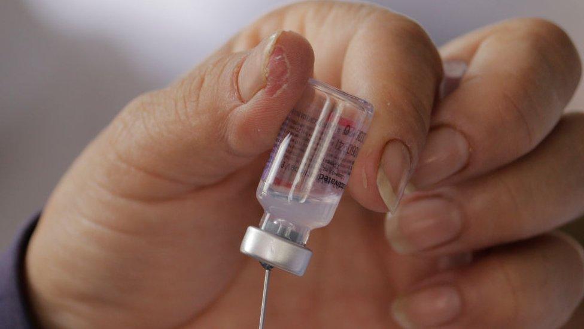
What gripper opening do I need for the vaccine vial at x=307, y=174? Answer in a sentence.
The real width of the vaccine vial at x=307, y=174 is roughly 0.015 meters.
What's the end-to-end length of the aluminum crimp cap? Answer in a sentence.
The real-world length of the aluminum crimp cap comes to approximately 0.013 meters.
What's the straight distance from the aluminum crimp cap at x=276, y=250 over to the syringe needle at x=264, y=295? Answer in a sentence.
Taking depth into account, the aluminum crimp cap at x=276, y=250 and the syringe needle at x=264, y=295 are 0.013 meters apart.
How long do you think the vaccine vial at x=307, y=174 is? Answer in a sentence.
The estimated length of the vaccine vial at x=307, y=174 is 0.035 meters.
